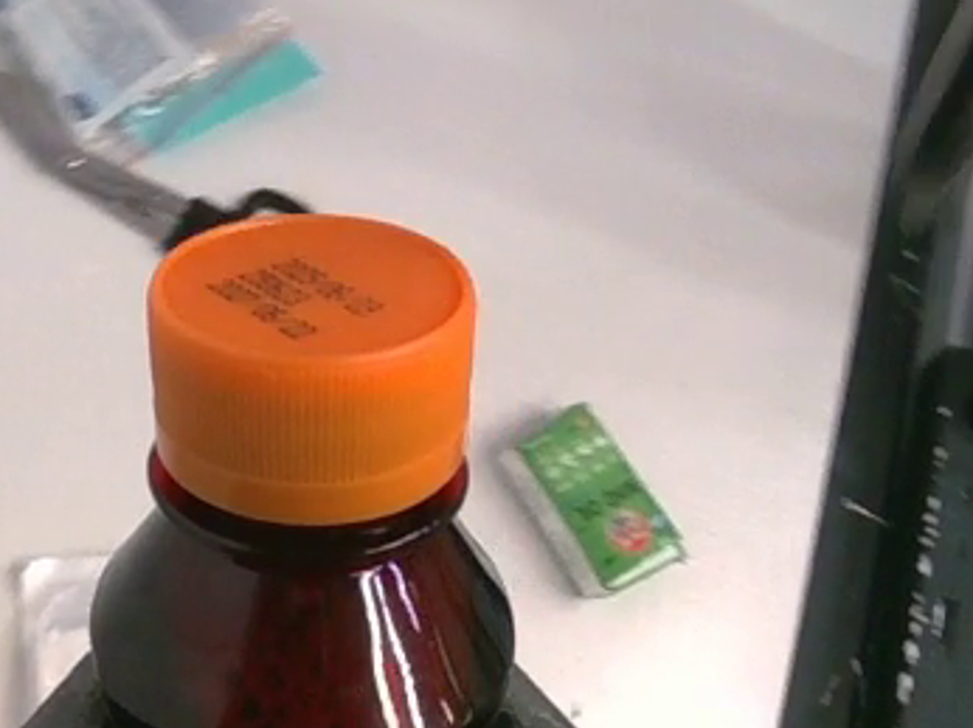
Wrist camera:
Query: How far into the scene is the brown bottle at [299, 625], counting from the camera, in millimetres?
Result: 105 millimetres.
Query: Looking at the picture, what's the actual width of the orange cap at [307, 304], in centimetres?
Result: 2.7 centimetres.
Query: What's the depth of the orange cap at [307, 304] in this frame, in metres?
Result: 0.102 metres.
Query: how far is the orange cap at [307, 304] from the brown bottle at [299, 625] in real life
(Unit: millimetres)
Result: 27 millimetres.
